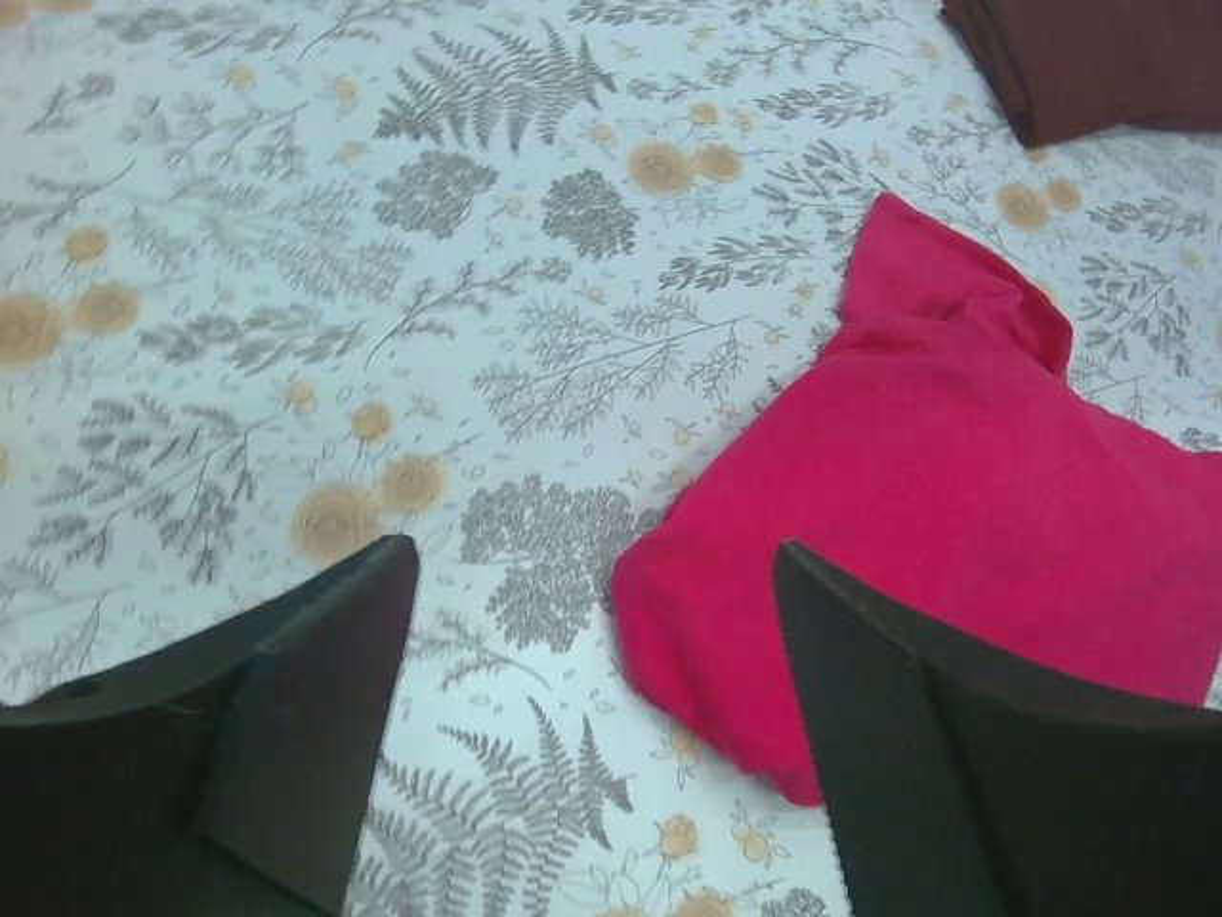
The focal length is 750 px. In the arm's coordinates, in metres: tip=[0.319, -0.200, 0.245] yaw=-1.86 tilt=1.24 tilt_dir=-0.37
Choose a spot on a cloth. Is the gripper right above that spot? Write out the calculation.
Cloth: at (930, 457)
Going straight down, the gripper lands at: (490, 662)
Error right in the image ≈ 0.210 m
Error up in the image ≈ 0.099 m
Image right, in the arm's axes = (cos(yaw), sin(yaw)) = (cos(-1.86), sin(-1.86)) = (-0.285, -0.958)
Image up, in the arm's axes = (-sin(yaw), cos(yaw)) = (0.958, -0.285)
Move = error right × image right + error up × image up = 0.210 × (-0.285, -0.958) + 0.099 × (0.958, -0.285) = (0.035, -0.229) m
Target = tip + move = (0.319, -0.200) + (0.035, -0.229) = (0.354, -0.429) m
Distance to move = √(0.035² + (-0.229)²) = 0.232 m
Lined up (within 0.02 m)? 0.232 ≥ 0.02, so no
